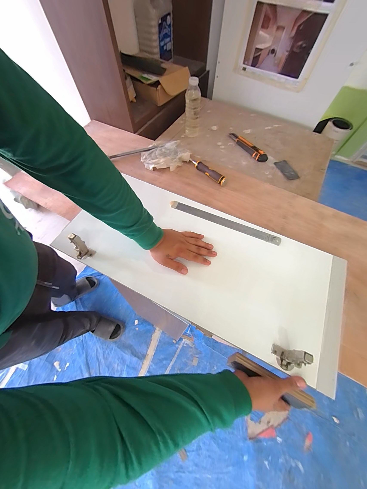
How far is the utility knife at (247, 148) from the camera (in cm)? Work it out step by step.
Edge pixels: (228, 134), (267, 161)
Physical size across the view ≈ 19.2 cm
Size in the image = √((267 - 228)² + (161 - 134)²) = 47 px
Focal length ≈ 170 px
Distance = focal length · physical size / size in the image = 170 · 19.2 / 47 = 69.4 cm
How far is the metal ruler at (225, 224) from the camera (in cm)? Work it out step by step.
Edge pixels: (170, 203), (281, 242)
Physical size across the view ≈ 35.2 cm
Size in the image = √((281 - 170)² + (242 - 203)²) = 118 px
Distance = focal length · physical size / size in the image = 170 · 35.2 / 118 = 50.7 cm
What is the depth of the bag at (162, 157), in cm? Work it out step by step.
Edge pixels: (144, 167), (186, 149)
Physical size across the view ≈ 17.2 cm
Size in the image = √((186 - 144)² + (167 - 149)²) = 46 px
Distance = focal length · physical size / size in the image = 170 · 17.2 / 46 = 63.6 cm
